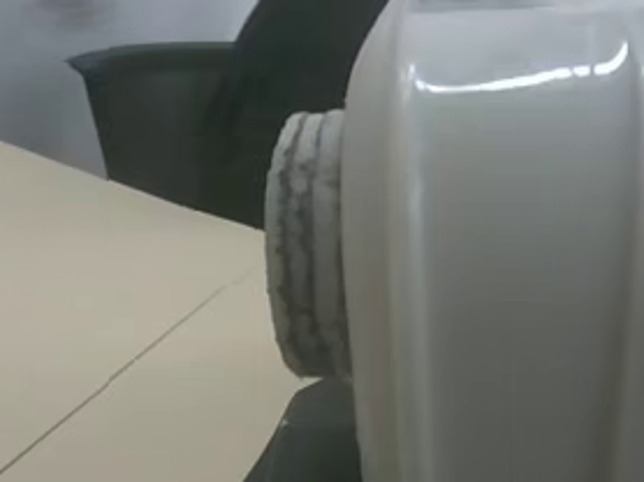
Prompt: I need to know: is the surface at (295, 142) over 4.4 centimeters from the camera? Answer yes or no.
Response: Yes

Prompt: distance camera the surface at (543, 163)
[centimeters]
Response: Estimated at 5.5 centimeters.

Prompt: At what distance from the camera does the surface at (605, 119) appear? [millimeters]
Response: About 55 millimeters from the camera.

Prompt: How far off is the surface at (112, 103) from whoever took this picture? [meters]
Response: I'd estimate 0.897 meters.

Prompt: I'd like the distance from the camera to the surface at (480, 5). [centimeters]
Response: Depth: 6.4 centimeters.

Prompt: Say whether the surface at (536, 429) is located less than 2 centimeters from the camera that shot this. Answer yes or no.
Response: No

